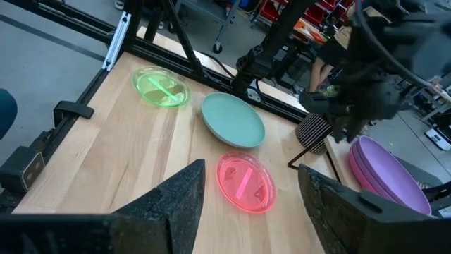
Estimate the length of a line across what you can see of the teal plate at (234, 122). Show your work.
True size ≈ 19.1 cm
Edges: (207, 95), (257, 145)
Size in the image = √((257 − 207)² + (145 − 95)²) = 71 px
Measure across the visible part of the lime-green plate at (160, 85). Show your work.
True size ≈ 15.3 cm
Edges: (132, 76), (189, 97)
Size in the image = √((189 − 132)² + (97 − 76)²) = 61 px
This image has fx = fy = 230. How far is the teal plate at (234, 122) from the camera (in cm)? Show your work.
Distance from the camera = focal length × true size ÷ size in the image = 230 × 19.1 ÷ 71 = 61.9 cm
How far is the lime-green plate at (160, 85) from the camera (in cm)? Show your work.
Distance from the camera = focal length × true size ÷ size in the image = 230 × 15.3 ÷ 61 = 57.7 cm
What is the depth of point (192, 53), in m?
0.652
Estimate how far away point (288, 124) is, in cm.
80.0
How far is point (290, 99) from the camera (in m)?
0.932
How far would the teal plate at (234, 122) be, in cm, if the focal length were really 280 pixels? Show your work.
Distance from the camera = focal length × true size ÷ size in the image = 280 × 19.1 ÷ 71 = 75.3 cm
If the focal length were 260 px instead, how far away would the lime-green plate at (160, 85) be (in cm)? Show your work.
Distance from the camera = focal length × true size ÷ size in the image = 260 × 15.3 ÷ 61 = 65.2 cm
